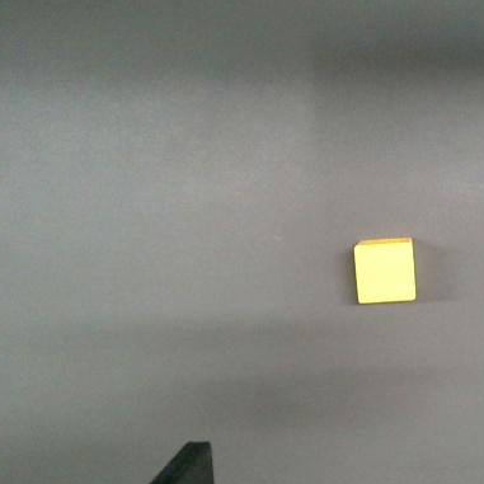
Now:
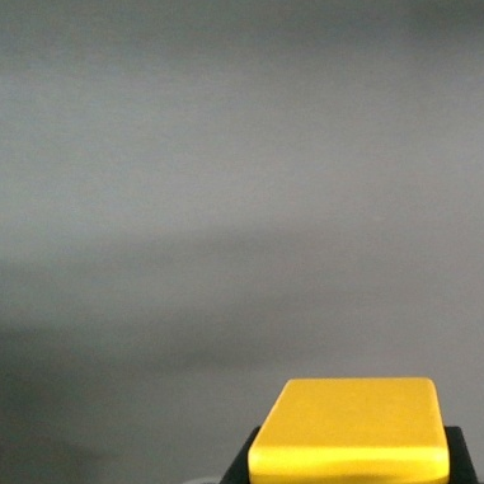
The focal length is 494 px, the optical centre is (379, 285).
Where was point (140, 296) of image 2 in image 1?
[50, 297]
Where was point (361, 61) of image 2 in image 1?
[264, 100]
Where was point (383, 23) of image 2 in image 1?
[284, 70]
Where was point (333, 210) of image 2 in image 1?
[233, 228]
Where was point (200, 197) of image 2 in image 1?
[114, 208]
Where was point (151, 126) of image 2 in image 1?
[78, 142]
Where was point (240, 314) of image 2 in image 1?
[141, 321]
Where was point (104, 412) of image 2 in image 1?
[0, 411]
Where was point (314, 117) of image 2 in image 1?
[221, 145]
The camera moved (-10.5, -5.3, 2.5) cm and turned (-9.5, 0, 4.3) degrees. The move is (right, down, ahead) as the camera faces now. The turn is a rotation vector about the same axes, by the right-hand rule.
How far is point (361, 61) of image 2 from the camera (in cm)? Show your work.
In image 1: (264, 100)
Lens distortion: small
Corrected for the turn = (264, 100) rotated by (9.5, 0, -4.3) degrees = (237, 10)
Shift in x = 237 − 361 = -124 px
Pixels from centre = 237 − 379 = -142 px
Depth = (focal length × move right − pixels from centre × move ahead) ÷ shift = (494 × (-10.5) − (-142) × 2.5) ÷ (-124) = (-5187 − (-355)) ÷ (-124) = -4832 ÷ (-124) = 39.0 cm
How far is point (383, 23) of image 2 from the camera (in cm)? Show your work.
In image 1: (284, 70)
Lens distortion: small
Corrected for the turn = (284, 70) rotated by (9.5, 0, -4.3) degrees = (255, -27)
Shift in x = 255 − 383 = -128 px
Pixels from centre = 255 − 379 = -124 px
Depth = (focal length × move right − pixels from centre × move ahead) ÷ shift = (494 × (-10.5) − (-124) × 2.5) ÷ (-128) = (-5187 − (-310)) ÷ (-128) = -4877 ÷ (-128) = 38.1 cm
